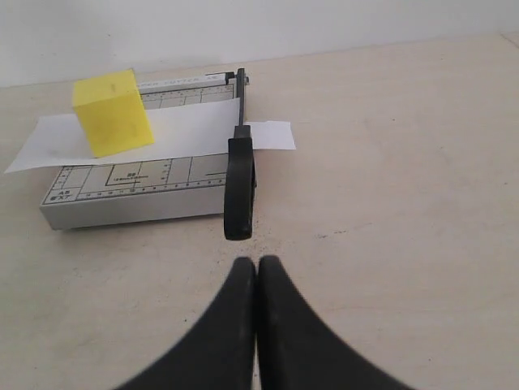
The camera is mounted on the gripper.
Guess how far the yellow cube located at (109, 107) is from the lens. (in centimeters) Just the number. 38.5
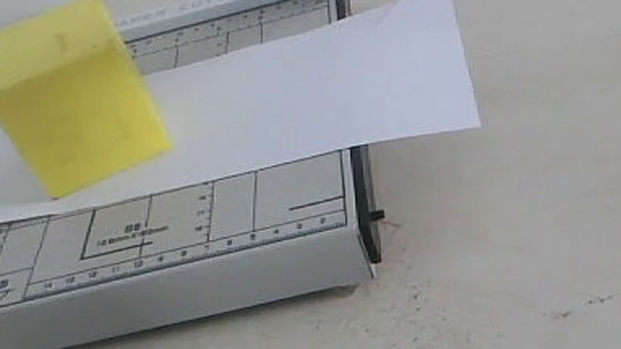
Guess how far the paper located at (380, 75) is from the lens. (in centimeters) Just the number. 38.7
